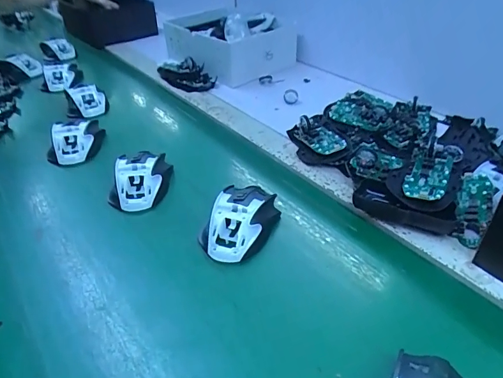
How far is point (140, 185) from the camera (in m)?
0.48
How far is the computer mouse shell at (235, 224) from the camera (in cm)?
43.7
